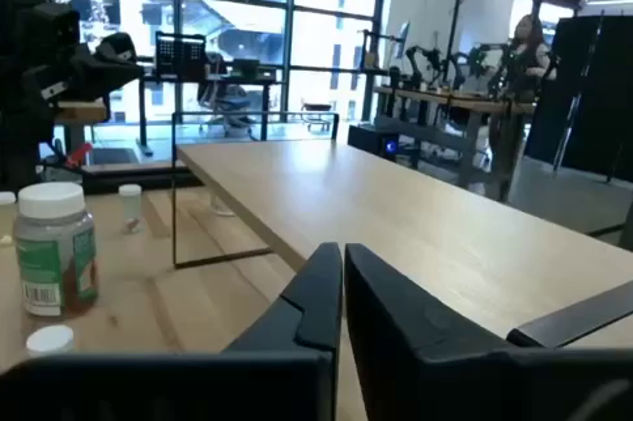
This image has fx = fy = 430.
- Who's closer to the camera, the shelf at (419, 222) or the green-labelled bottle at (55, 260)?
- The shelf
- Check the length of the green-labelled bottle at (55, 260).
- 11.4 cm
